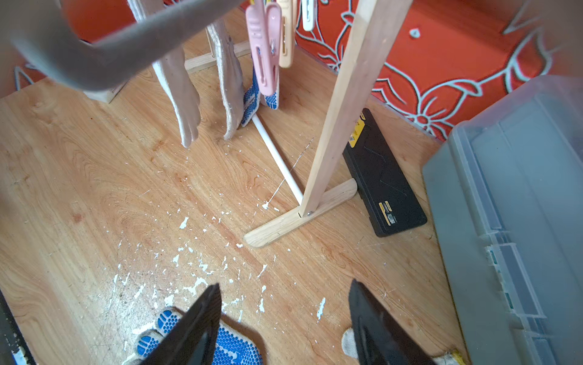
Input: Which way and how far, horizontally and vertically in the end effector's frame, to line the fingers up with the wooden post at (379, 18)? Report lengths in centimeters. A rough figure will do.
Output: 5 to the right and 11 up
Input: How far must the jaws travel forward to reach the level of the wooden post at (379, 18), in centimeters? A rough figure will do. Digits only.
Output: 7
